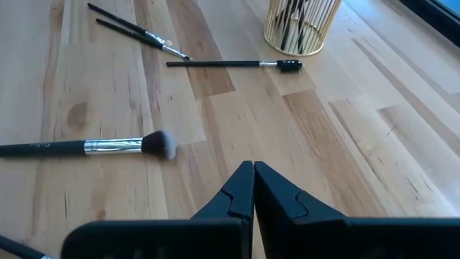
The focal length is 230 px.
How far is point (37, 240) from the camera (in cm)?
15.5
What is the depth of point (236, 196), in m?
0.070
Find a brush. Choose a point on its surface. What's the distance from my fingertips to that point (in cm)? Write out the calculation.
Where the fingertips would meet: pixel (258, 169), depth ~ 10.9 cm
Brush: pixel (157, 144), depth ~ 19.1 cm
Ahead = object depth - fingertip depth = 19.1 - 10.9 = 8.2 cm
Right of the fingertips ~ -7.5 cm
Down from the fingertips ~ -0.7 cm
Distance = sqrt(ahead**2 + right**2 + down**2) = sqrt(8.2**2 + (-7.5)**2 + (-0.7)**2) = 11.1 cm
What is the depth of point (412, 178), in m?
0.201
